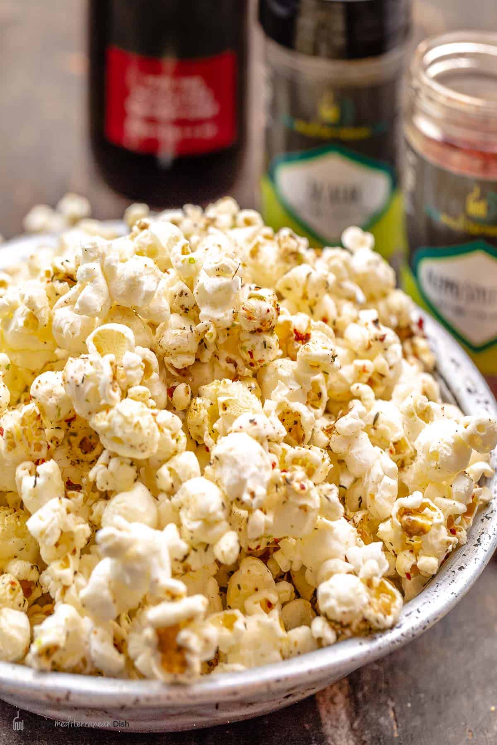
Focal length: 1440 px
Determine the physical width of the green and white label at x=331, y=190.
about 4.7 cm
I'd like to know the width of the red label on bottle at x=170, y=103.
about 5.3 cm
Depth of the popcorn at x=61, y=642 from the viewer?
about 36.9 cm
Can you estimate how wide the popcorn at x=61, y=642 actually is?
about 1.9 cm
